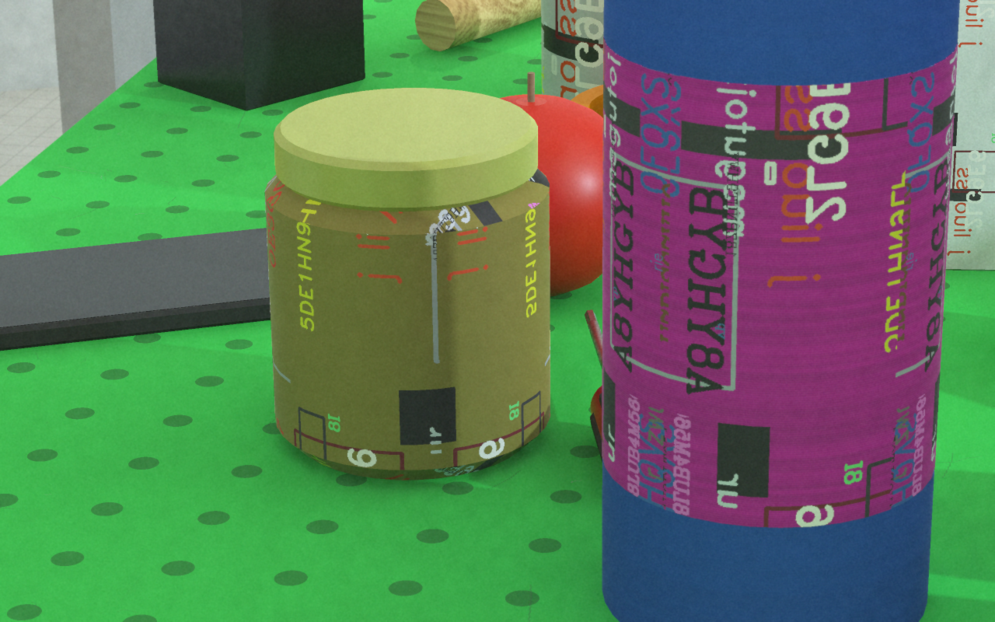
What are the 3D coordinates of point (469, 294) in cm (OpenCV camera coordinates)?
(-0.8, -0.5, 75.3)

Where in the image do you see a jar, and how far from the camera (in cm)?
(409, 282), 74.7 cm

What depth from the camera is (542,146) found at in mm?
880

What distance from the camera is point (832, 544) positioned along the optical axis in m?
0.657

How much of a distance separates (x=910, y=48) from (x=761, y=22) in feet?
0.126

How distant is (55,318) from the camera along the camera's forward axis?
2.890 ft

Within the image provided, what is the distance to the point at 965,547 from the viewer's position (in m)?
0.731

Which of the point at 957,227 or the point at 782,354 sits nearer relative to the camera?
the point at 782,354

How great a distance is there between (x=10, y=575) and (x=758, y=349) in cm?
22.5

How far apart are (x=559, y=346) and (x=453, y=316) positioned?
12.5 centimetres

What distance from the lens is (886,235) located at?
632 millimetres

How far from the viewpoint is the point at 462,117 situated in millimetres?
779

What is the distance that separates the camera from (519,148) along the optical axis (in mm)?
757

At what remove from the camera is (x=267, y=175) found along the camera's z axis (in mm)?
1048

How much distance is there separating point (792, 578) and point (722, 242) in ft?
0.300

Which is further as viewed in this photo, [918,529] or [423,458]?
[423,458]

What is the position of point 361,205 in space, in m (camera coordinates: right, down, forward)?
(-0.039, -0.030, 0.744)

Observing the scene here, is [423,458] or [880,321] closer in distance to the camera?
[880,321]
